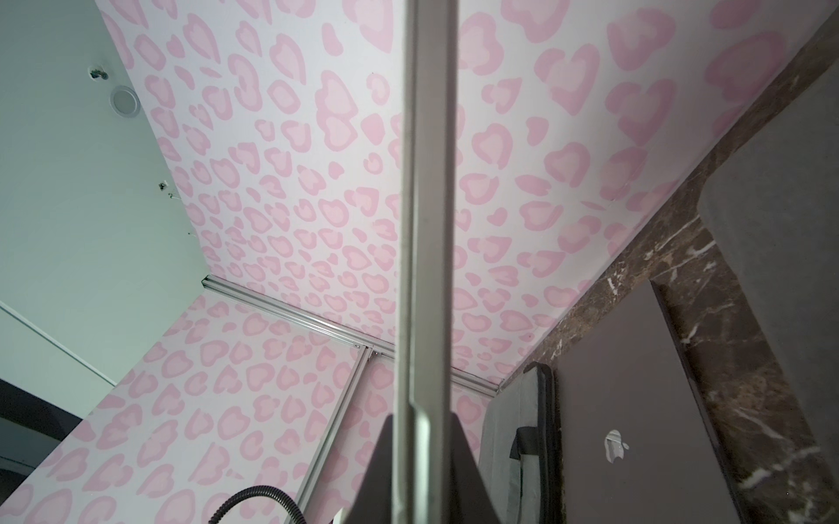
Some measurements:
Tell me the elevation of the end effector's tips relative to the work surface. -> 245 millimeters
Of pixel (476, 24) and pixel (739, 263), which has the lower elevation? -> pixel (739, 263)
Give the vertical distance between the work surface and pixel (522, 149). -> 189 millimeters
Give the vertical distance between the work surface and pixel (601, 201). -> 51 millimeters
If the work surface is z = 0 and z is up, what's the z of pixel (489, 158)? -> 230 millimeters
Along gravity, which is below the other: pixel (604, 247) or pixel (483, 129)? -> pixel (604, 247)
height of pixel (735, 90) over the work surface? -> 0 millimeters
